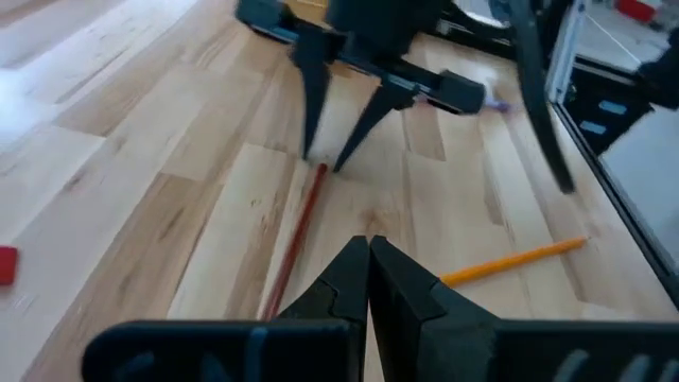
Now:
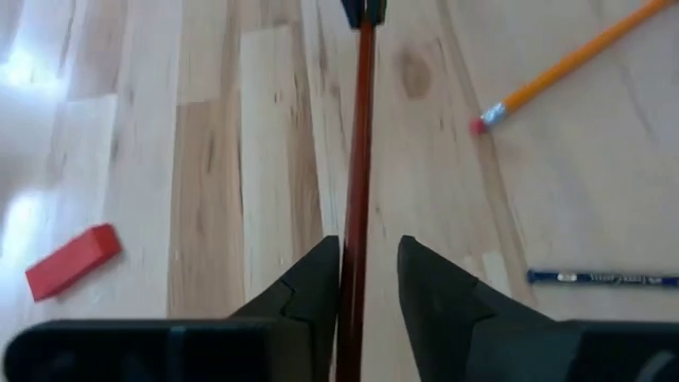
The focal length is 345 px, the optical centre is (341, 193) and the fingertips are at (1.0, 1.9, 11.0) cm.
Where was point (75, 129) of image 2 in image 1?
[42, 150]
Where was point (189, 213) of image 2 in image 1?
[118, 272]
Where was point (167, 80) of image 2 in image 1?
[161, 148]
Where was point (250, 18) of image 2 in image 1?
[256, 136]
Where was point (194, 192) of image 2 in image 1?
[135, 253]
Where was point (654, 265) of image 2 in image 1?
out of view
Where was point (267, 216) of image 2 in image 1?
[200, 304]
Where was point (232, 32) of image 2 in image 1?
[236, 140]
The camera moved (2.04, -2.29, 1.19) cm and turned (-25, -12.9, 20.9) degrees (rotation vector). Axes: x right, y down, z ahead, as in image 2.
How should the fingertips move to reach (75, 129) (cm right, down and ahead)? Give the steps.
Same point in image 1: (42, 150)
Lens distortion: small
With the camera's turn undone = (42, 150) rotated by (25, 12.9, -20.9) degrees = (118, 98)
Disparity in x = 118 - 75 = 43 px
Pixels from centre = 118 - 341 = -223 px
Depth = (focal length * move right - pixels from centre * move ahead) / disparity = (345 * 2.04 - (-223) * 1.19) / 43 = (703.8 - (-265.37)) / 43 = 969.17 / 43 = 22.5 cm
Right of the camera ≈ -17.6 cm
Down from the camera ≈ -4.2 cm
From the fingertips = (right, down, depth) - fingertips = (-17.6, -4.2, 22.5) - (1.0, 1.9, 11.0) = (-18.6, -6.1, 11.5) cm
Between the fingers? no
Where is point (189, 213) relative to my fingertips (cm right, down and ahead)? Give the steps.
Same point in image 1: (118, 272)
Lens distortion: small
With the camera's turn undone = (118, 272) rotated by (25, 12.9, -20.9) degrees = (232, 173)
Disparity in x = 232 - 189 = 43 px
Pixels from centre = 232 - 341 = -109 px
Depth = (focal length * move right - pixels from centre * move ahead) / disparity = (345 * 2.04 - (-109) * 1.19) / 43 = (703.8 - (-129.71)) / 43 = 833.51 / 43 = 19.4 cm
Right of the camera = (x - centre x) * depth / focal length = (189 - 341) * 19.4 / 345 = -8.5 cm
Down from the camera = (y - centre y) * depth / focal length = (213 - 193) * 19.4 / 345 = 1.1 cm
From the fingertips = (right, down, depth) - fingertips = (-8.5, 1.1, 19.4) - (1.0, 1.9, 11.0) = (-9.5, -0.8, 8.4) cm
Between the fingers? no
